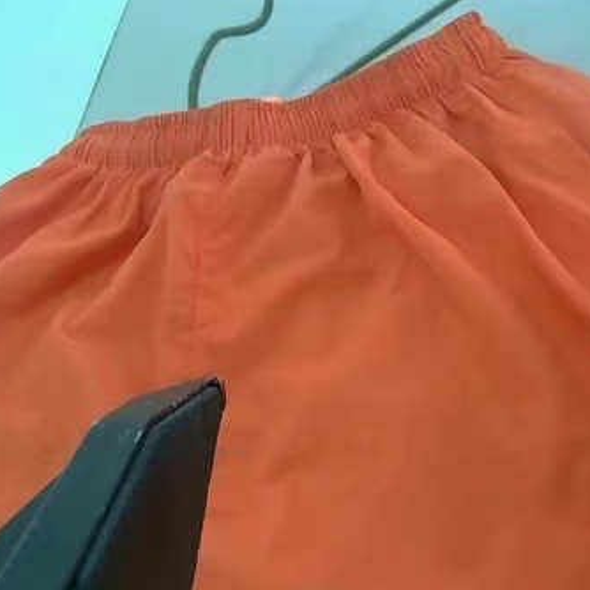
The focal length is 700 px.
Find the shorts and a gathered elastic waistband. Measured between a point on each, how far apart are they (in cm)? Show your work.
Shorts: pixel (451, 269), depth: about 25.6 cm
Gathered elastic waistband: pixel (228, 128), depth: about 33.5 cm
Difference across the image: about 12.7 cm
Depth difference = 33.5 - 25.6 = 7.9 cm
Straight-line distance = sqrt(difference across the image^2 + depth difference^2) = sqrt(12.7^2 + 7.9^2) = 15.0 cm
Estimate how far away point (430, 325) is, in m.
0.25
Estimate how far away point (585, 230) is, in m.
0.25
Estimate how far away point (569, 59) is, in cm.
33.7
